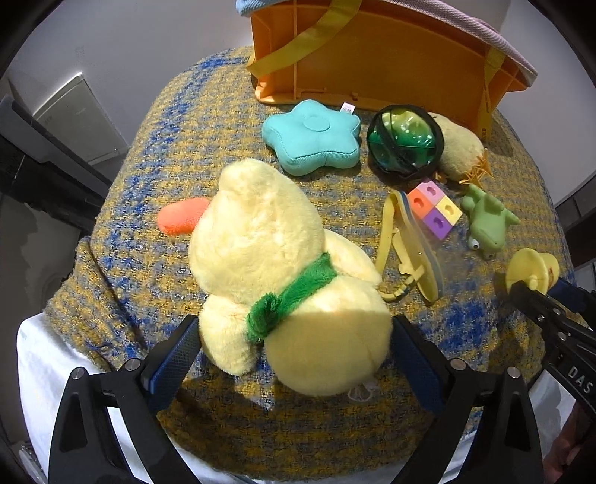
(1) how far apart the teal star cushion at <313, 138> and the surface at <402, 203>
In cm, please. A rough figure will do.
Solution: ~8 cm.
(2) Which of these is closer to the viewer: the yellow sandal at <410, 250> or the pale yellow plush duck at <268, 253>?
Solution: The pale yellow plush duck.
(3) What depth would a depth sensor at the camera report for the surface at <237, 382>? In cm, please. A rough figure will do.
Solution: ~11 cm.
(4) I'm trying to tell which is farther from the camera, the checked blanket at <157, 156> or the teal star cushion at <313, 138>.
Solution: The checked blanket.
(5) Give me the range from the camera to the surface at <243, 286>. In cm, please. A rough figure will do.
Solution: ~9 cm.
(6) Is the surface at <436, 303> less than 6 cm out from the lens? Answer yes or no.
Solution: No.
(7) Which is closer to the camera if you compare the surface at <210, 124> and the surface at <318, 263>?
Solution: The surface at <318, 263>.
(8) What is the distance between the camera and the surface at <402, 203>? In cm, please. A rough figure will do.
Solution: ~14 cm.
